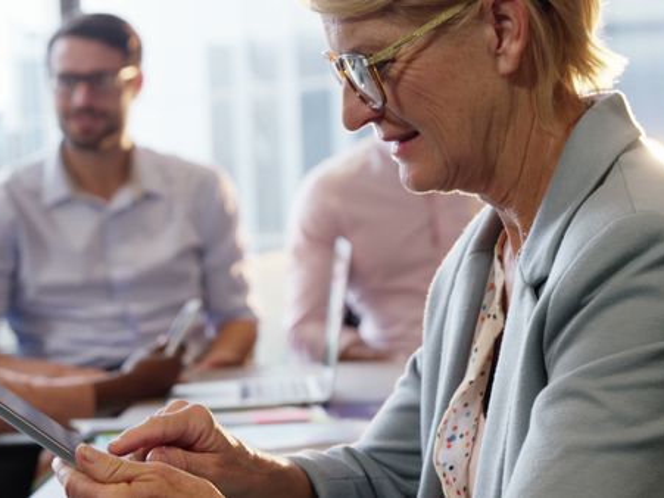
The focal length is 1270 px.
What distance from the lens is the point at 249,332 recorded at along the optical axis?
3.36 m

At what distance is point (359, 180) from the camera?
135 inches

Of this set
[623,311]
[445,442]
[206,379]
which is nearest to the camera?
[623,311]

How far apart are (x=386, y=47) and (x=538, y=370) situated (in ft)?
1.24

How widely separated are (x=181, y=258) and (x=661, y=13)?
9.11 feet

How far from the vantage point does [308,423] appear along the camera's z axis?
6.72 ft

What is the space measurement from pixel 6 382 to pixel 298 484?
1.02 m

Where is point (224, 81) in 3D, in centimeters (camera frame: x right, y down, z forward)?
(-41, -64, 490)

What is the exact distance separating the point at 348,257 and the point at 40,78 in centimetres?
183

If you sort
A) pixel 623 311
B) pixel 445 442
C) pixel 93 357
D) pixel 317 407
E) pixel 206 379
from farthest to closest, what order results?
pixel 93 357 > pixel 206 379 > pixel 317 407 > pixel 445 442 > pixel 623 311

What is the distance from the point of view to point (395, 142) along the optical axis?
1406mm

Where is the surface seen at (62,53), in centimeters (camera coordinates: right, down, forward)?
(-71, -51, 337)

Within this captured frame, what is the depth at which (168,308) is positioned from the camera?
338 cm

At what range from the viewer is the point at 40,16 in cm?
467

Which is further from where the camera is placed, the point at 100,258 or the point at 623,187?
the point at 100,258

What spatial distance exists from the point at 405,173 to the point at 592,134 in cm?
23

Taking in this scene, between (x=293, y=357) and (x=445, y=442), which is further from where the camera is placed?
(x=293, y=357)

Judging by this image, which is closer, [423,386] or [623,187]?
[623,187]

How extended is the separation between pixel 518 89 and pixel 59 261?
2.20 m

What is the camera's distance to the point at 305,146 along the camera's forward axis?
4.98 meters

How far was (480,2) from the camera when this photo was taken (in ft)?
4.20

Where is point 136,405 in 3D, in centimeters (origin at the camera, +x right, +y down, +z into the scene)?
(-36, 29, 238)

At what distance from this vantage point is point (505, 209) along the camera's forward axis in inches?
54.8
